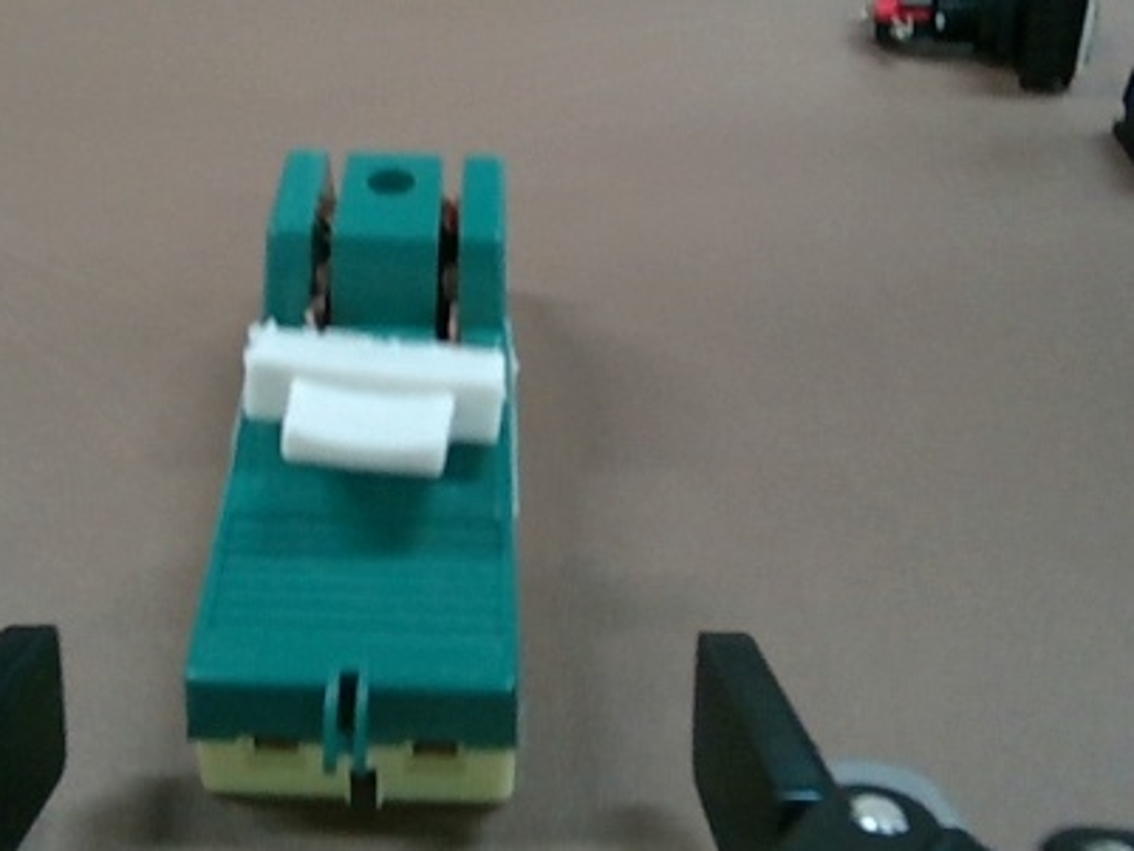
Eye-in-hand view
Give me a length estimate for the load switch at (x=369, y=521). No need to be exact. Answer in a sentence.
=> The estimated length of the load switch at (x=369, y=521) is 4 inches.
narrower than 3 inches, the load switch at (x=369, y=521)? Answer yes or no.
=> Yes.
